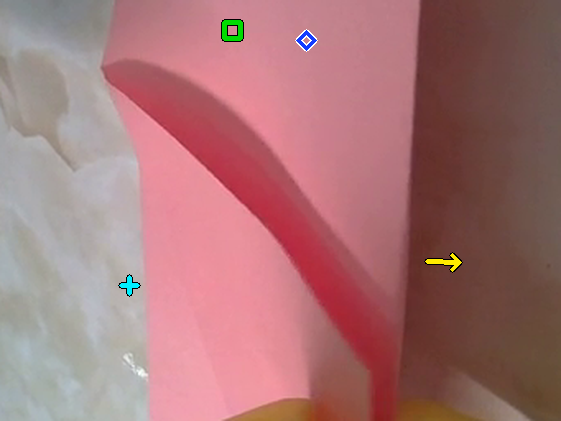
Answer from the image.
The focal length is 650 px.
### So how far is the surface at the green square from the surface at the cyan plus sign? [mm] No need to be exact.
about 79 mm

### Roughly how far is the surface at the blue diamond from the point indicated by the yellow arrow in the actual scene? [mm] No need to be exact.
about 42 mm

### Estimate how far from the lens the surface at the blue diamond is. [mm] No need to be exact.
about 101 mm

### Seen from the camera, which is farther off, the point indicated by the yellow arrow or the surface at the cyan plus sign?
the surface at the cyan plus sign

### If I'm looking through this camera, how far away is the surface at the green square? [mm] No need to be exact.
about 111 mm

